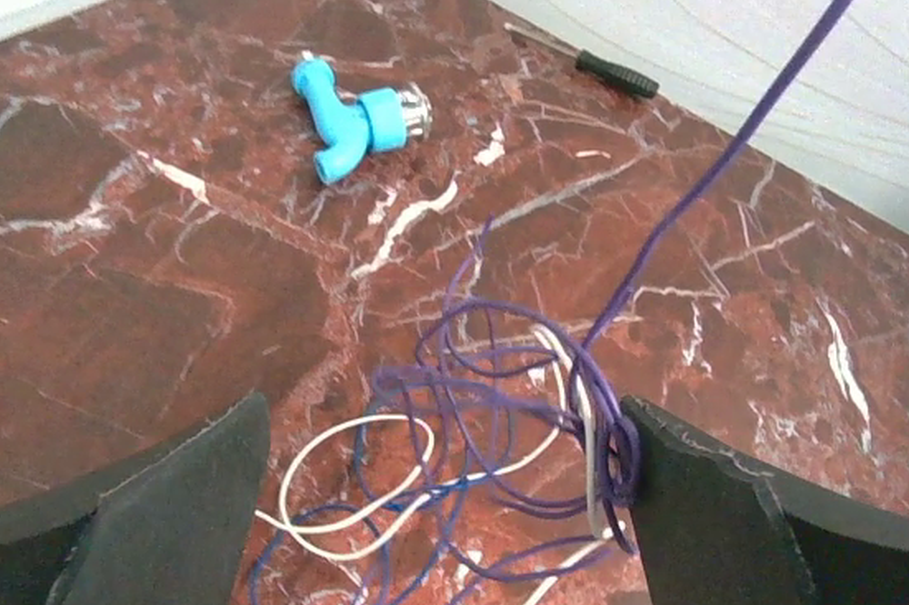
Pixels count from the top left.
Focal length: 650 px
1. Could you tell me how far to the left or right the blue plastic tap fitting at pixel (x=385, y=116) is from the fingers? Tell me briefly.
It's 3.0 centimeters left.
2. Please estimate how far the blue plastic tap fitting at pixel (x=385, y=116) lies ahead of the gripper tips along its pointing axis. Tell me briefly.
Roughly 27.4 centimeters ahead of the tips.
